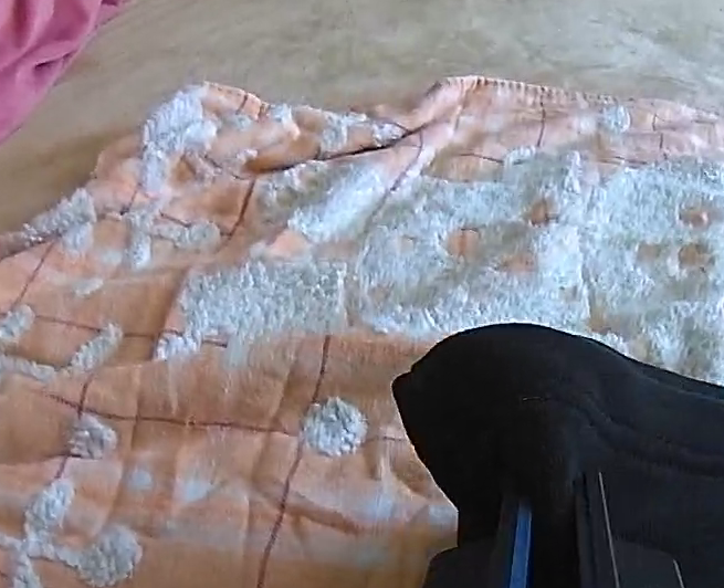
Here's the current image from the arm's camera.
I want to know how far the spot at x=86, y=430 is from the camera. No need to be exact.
21 cm
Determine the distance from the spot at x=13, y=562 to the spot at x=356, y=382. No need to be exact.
13 cm
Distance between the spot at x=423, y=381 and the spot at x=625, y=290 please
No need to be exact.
17 cm
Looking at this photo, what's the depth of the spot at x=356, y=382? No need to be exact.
23 cm
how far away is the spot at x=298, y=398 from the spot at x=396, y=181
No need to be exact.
15 cm
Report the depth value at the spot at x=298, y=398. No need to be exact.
23 cm
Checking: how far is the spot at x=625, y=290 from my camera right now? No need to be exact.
28 cm
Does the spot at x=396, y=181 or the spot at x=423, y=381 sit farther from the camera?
the spot at x=396, y=181
